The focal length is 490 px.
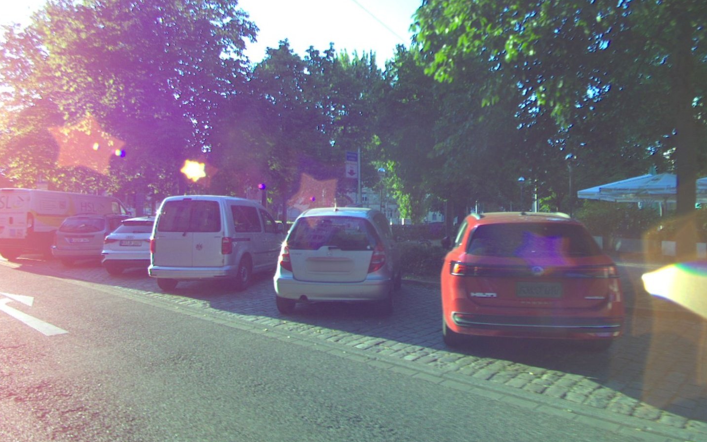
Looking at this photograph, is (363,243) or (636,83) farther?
(636,83)

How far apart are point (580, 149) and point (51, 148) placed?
2080 cm

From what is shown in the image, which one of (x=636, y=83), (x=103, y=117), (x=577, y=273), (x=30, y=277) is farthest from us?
(x=103, y=117)

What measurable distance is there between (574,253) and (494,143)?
14.8 feet

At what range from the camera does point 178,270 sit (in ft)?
29.5

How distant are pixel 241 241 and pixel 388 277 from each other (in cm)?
371

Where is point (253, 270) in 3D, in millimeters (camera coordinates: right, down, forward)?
(-2023, 974, 10051)

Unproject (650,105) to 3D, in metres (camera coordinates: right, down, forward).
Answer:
(6.31, -2.37, 10.20)

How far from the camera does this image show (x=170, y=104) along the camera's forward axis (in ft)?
56.8

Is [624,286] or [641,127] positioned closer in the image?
[624,286]

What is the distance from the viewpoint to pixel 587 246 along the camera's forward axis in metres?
4.60

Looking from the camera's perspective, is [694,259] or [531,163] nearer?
[694,259]

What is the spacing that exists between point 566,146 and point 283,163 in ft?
44.0

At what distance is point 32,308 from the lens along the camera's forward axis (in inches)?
332

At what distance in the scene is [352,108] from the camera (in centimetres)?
2980

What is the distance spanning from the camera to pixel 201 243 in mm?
8973

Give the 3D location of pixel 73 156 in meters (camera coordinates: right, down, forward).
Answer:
(-11.67, -2.63, 20.61)

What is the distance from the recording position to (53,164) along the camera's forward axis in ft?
66.6

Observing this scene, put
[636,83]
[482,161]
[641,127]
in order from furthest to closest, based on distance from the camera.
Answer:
[641,127]
[636,83]
[482,161]

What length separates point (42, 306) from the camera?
868cm

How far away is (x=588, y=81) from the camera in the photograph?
6625mm

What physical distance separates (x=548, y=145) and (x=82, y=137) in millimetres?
16354

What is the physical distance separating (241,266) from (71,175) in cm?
1979
